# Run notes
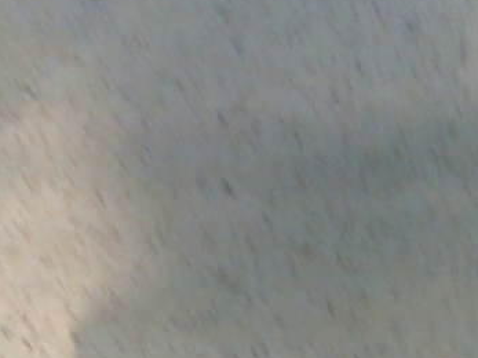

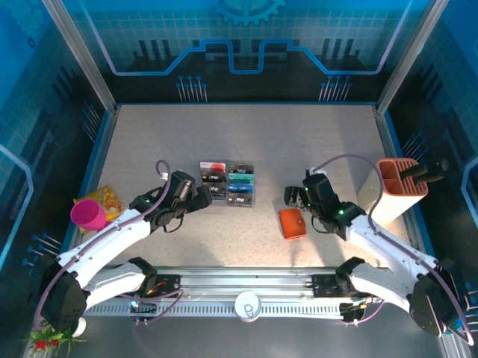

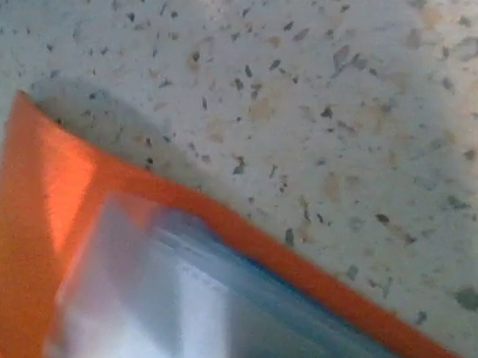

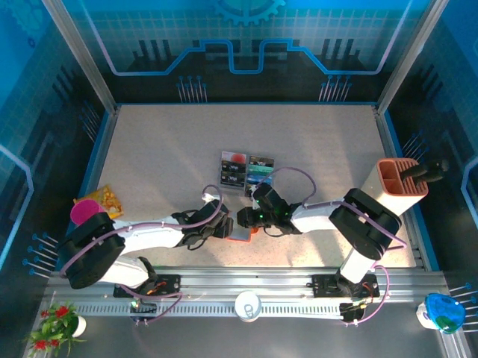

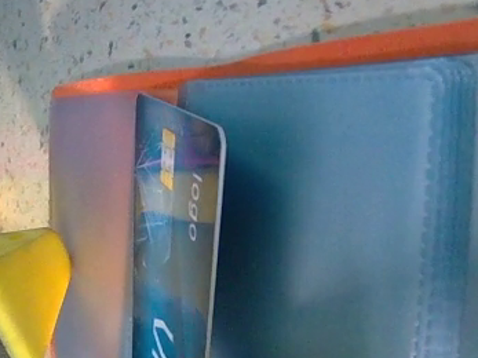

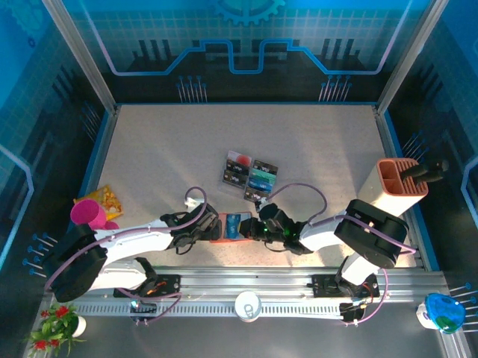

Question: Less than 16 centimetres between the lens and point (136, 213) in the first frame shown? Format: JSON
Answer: {"value": false}

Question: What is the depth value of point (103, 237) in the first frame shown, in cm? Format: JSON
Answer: {"value_cm": 22.4}

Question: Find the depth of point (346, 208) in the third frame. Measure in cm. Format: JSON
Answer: {"value_cm": 9.3}

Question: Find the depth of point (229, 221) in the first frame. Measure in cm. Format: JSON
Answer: {"value_cm": 21.8}

